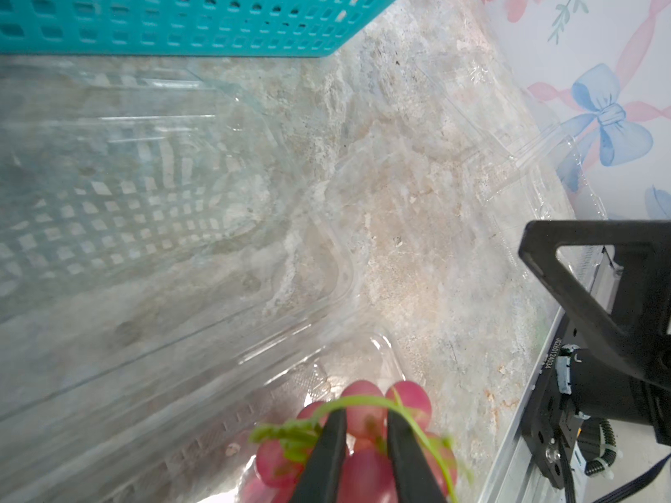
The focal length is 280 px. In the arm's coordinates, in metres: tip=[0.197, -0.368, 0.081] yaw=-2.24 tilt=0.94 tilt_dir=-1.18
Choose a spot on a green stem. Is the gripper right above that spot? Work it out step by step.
Green stem: at (362, 399)
Spot straight below the gripper: (368, 416)
Error right in the image ≈ -0.002 m
Error up in the image ≈ 0.005 m
Image right, in the arm's axes = (cos(yaw), sin(yaw)) = (cos(-2.24), sin(-2.24)) = (-0.620, -0.784)
Image up, in the arm's axes = (-sin(yaw), cos(yaw)) = (0.784, -0.620)
Move = error right * image right + error up * image up = -0.002 * (-0.620, -0.784) + 0.005 * (0.784, -0.620) = (0.005, -0.002) m
Target = tip + move = (0.197, -0.368) + (0.005, -0.002) = (0.202, -0.370) m
Length of the move = sqrt(0.005^2 + (-0.002)^2) = 0.005 m
Lined up (within 0.02 m)? 0.005 < 0.02, so yes
